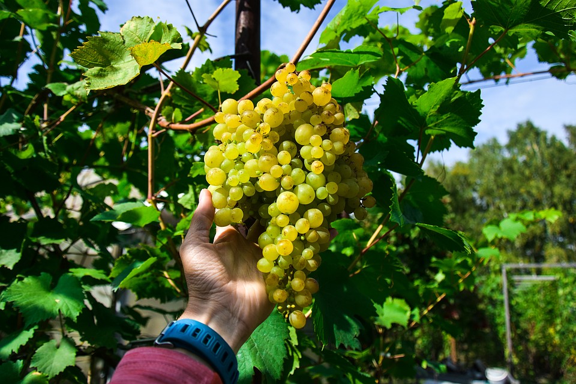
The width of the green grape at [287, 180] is 0.14 metres.
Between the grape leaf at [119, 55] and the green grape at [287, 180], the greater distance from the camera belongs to the grape leaf.
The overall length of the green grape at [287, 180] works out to 0.22 metres.
